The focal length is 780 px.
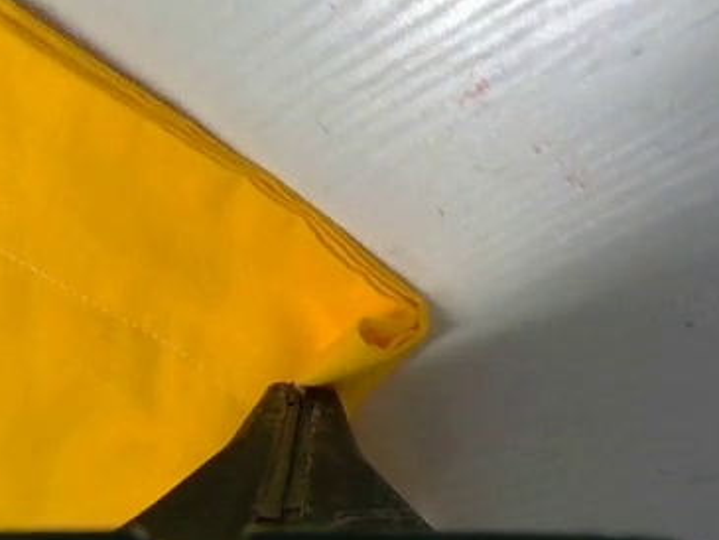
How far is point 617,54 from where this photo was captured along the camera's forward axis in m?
0.122

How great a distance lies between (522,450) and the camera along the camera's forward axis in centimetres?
14.9

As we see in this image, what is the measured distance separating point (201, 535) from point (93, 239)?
102 millimetres

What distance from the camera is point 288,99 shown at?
0.145 metres

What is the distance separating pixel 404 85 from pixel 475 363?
0.053 metres

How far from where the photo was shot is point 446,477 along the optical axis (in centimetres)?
15.8

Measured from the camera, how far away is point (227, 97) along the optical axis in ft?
0.492

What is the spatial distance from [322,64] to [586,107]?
46mm

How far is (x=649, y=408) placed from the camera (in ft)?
0.448

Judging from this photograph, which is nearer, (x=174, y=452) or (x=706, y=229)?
(x=706, y=229)

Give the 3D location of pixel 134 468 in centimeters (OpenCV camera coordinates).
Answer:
(-5.3, 4.7, 17.8)

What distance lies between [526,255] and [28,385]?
123mm

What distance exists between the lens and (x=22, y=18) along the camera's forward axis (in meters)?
0.160

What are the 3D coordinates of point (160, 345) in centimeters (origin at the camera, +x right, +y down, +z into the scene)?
(-4.3, 1.7, 16.6)

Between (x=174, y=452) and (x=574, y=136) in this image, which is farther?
(x=174, y=452)

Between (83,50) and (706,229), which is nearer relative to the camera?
(706,229)

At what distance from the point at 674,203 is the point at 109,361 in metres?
0.121

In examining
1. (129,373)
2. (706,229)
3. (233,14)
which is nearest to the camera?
(706,229)

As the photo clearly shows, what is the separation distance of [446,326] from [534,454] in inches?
1.19

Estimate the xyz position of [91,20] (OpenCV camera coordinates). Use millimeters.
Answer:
(-54, -50, 157)

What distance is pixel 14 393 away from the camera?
0.611 feet

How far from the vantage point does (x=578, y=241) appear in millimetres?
133

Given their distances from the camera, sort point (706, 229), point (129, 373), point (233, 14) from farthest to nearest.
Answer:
point (129, 373), point (233, 14), point (706, 229)
